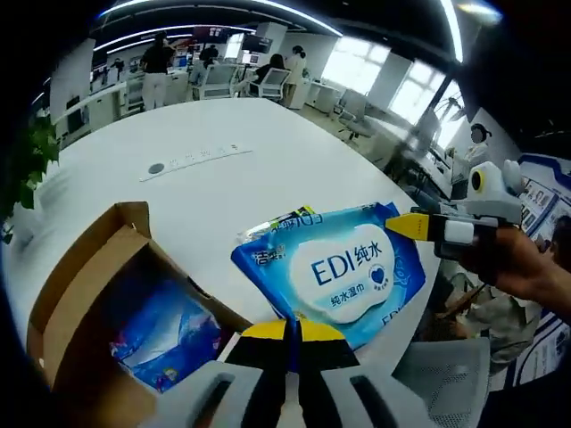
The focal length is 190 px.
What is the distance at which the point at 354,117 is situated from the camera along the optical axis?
6.933 ft

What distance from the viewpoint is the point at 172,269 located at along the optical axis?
145mm

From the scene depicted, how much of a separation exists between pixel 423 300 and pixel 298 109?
3.986m

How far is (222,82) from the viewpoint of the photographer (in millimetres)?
1698

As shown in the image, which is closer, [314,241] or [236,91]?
[314,241]

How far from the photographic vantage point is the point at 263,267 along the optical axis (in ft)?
0.390

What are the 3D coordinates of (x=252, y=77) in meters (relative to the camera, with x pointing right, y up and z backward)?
(-0.619, 2.347, -2.060)

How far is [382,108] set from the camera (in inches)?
124.43

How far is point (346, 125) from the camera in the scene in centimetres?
229.5

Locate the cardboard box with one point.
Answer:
(89, 294)

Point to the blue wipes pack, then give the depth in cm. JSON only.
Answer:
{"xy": [335, 272], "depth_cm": 13.5}

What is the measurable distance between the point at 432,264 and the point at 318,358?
0.495 meters

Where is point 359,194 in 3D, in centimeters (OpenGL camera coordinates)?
(17.9, 10.3, -48.1)

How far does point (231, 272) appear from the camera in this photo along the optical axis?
0.251 meters

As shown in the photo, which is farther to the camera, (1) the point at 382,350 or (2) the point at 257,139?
(2) the point at 257,139

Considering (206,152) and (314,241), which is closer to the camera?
(314,241)

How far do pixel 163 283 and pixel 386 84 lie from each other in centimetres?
473.6

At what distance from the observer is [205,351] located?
0.476 feet

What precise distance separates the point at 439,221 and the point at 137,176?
1.732 ft
